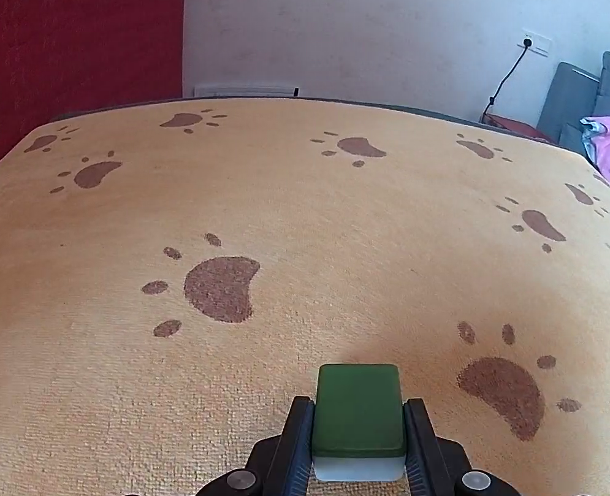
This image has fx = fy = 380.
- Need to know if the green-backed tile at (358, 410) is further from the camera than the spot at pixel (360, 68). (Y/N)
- N.
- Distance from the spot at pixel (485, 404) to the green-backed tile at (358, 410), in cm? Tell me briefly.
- approx 6.8 centimeters
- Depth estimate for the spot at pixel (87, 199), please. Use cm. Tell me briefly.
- 23.6 centimeters, roughly.
